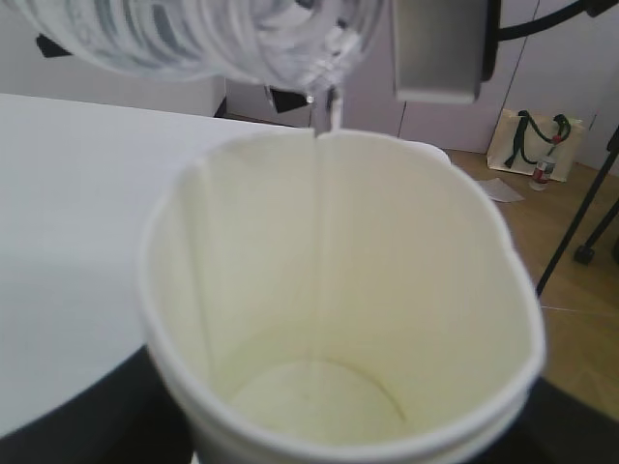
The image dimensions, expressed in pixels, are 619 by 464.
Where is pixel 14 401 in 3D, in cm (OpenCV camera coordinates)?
(-13.5, 8.5, 22.0)

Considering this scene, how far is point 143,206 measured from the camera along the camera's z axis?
35.5 centimetres

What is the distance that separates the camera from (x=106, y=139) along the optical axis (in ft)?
1.426

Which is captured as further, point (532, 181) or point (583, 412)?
point (532, 181)

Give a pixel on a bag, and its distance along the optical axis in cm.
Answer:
(537,140), 196.2 cm

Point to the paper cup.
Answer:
(338, 320)

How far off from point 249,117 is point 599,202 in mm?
1492

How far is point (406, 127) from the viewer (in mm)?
2076

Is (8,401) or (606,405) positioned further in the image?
(606,405)

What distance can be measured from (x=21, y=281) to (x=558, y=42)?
2075 mm

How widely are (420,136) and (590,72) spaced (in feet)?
2.300

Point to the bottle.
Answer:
(194, 40)

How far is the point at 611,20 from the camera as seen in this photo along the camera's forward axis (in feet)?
5.963

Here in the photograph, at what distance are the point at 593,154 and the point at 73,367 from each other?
2.365 metres

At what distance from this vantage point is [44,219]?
0.331m

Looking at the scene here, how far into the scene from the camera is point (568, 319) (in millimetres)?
1290

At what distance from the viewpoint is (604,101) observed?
1.995m

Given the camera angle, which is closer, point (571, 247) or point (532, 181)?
point (571, 247)

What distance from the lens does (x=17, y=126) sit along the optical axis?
437 mm

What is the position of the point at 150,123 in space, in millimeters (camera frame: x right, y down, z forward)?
(-157, -92, 472)
